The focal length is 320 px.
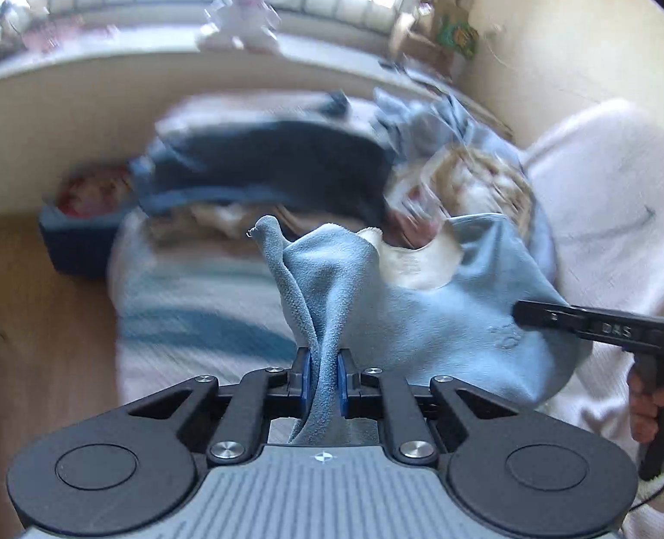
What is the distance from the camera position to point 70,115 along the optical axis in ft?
1.66

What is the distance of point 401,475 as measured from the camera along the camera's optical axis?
0.05 meters

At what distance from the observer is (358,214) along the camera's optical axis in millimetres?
409

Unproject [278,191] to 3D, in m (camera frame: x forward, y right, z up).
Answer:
(0.373, -0.064, 0.093)

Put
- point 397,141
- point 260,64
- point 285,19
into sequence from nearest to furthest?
point 397,141, point 260,64, point 285,19

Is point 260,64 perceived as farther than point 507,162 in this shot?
Yes

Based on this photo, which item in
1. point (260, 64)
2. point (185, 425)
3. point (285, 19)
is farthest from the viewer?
point (285, 19)

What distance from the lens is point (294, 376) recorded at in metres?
0.10

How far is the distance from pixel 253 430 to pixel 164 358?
0.23 metres

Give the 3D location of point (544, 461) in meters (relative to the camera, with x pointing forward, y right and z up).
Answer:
(0.047, 0.045, -0.039)

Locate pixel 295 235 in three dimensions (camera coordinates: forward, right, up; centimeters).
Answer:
(38.2, -4.3, 4.1)

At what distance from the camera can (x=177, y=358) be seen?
0.808ft

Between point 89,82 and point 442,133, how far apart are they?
761 mm

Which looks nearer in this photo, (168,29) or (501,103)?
(168,29)

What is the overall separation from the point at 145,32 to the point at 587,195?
3.882 ft

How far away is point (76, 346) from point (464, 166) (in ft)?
2.89

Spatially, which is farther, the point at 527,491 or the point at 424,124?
the point at 424,124

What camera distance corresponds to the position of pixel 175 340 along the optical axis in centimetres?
25.7

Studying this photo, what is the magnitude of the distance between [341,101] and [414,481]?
489 mm

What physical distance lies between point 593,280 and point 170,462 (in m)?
0.55

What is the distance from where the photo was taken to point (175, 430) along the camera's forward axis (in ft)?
0.20

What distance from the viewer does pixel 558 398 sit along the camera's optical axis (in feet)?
1.14

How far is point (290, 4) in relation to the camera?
870 mm
